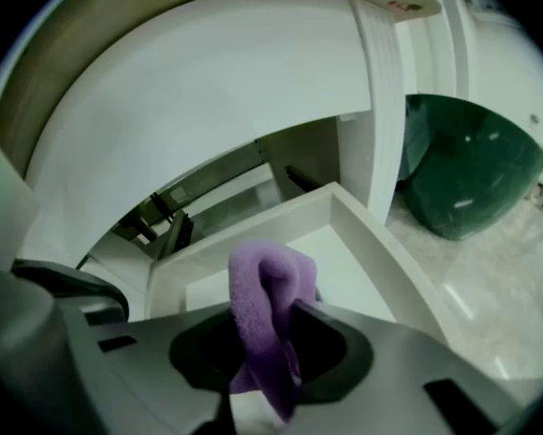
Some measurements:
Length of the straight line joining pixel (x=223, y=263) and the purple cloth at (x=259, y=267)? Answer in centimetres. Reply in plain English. The purple cloth at (x=259, y=267) lies at a distance from pixel (x=223, y=263) of about 10.6 centimetres.
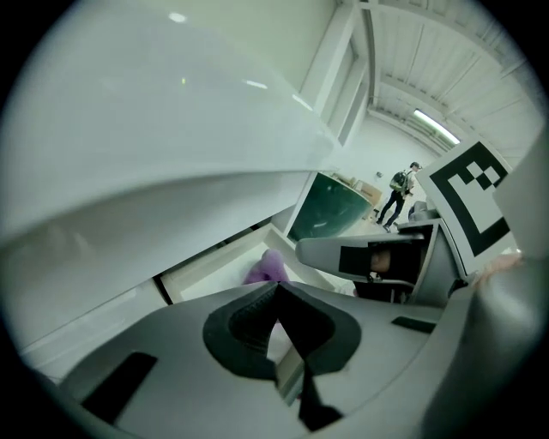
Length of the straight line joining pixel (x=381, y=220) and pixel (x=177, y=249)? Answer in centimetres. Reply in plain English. Pixel (x=177, y=249) lies at a distance from pixel (x=381, y=220) of about 360.9 centimetres.
